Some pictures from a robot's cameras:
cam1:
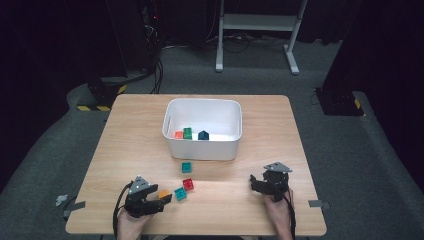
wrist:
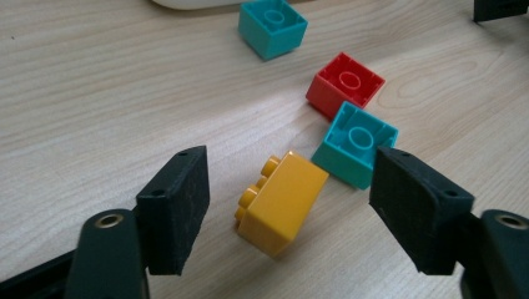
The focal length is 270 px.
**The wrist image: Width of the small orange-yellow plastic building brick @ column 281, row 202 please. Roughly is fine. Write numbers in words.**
Two centimetres

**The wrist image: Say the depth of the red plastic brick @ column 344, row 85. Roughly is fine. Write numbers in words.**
Fifteen centimetres

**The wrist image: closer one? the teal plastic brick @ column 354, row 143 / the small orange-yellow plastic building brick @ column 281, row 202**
The small orange-yellow plastic building brick

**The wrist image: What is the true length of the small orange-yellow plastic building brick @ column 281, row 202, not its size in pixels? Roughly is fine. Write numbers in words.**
Four centimetres

